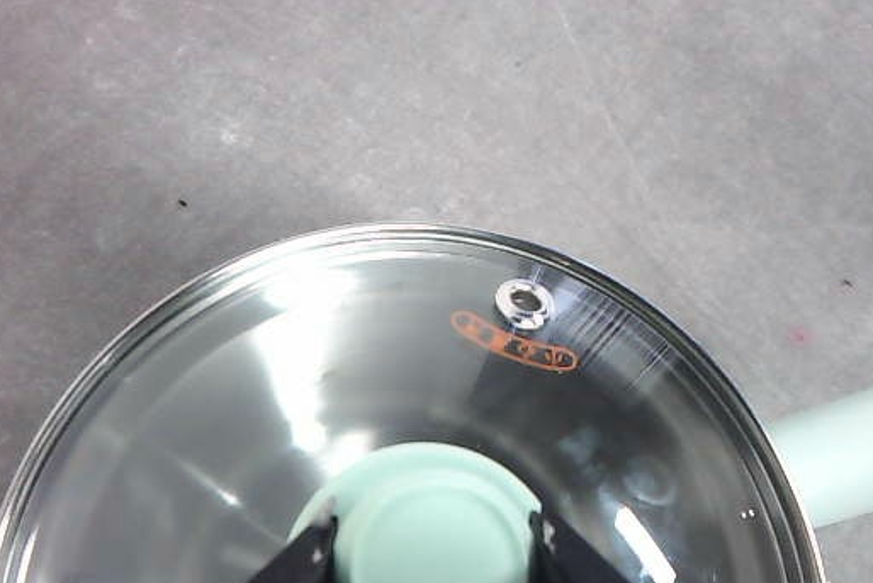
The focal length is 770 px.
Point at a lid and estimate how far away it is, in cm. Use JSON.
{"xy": [420, 376], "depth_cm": 17.1}
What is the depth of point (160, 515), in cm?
15.4
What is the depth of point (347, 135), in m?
0.352
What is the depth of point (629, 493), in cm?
16.5
